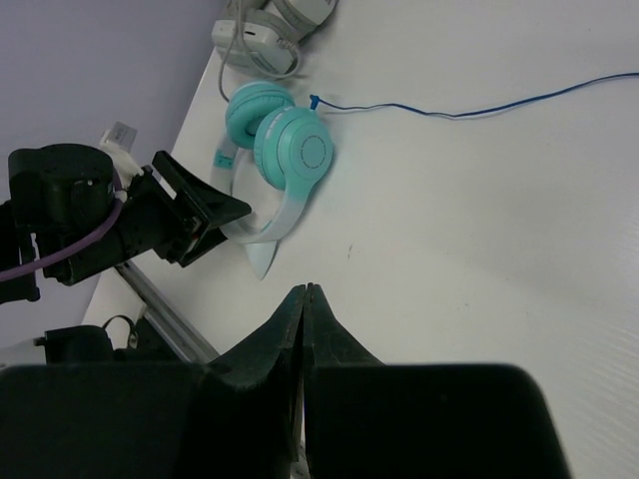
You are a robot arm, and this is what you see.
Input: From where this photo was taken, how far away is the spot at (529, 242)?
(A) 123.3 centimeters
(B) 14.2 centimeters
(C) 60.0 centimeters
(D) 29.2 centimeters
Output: (D) 29.2 centimeters
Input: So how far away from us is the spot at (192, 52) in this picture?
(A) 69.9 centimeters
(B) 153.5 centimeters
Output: (A) 69.9 centimeters
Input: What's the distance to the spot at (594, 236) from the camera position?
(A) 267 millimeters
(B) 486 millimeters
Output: (A) 267 millimeters
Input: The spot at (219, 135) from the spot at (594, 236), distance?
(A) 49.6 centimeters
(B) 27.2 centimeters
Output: (A) 49.6 centimeters
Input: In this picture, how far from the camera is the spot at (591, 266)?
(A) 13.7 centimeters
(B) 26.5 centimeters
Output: (B) 26.5 centimeters
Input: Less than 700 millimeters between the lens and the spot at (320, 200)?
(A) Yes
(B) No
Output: (A) Yes
